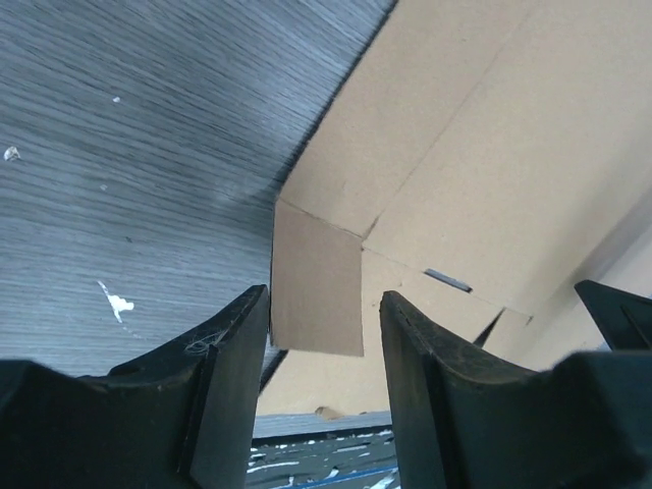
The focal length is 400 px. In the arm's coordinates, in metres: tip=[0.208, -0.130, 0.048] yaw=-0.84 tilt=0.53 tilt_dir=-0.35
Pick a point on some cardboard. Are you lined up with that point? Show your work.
Cardboard: at (479, 155)
Where the gripper would land: (292, 253)
Offset right in the picture ≈ 0.110 m
Offset up in the picture ≈ 0.018 m
Picture right, in the arm's axes = (cos(yaw), sin(yaw)) = (cos(-0.84), sin(-0.84)) = (0.667, -0.745)
Picture up, in the arm's axes = (-sin(yaw), cos(yaw)) = (0.745, 0.667)
Move = offset right × picture right + offset up × picture up = 0.110 × (0.667, -0.745) + 0.018 × (0.745, 0.667) = (0.087, -0.070) m
Goal = tip + move = (0.208, -0.130) + (0.087, -0.070) = (0.295, -0.200) m
Distance to move = √(0.087² + (-0.070)²) = 0.112 m
Lined up (within 0.02 m)? 0.112 ≥ 0.02, so no
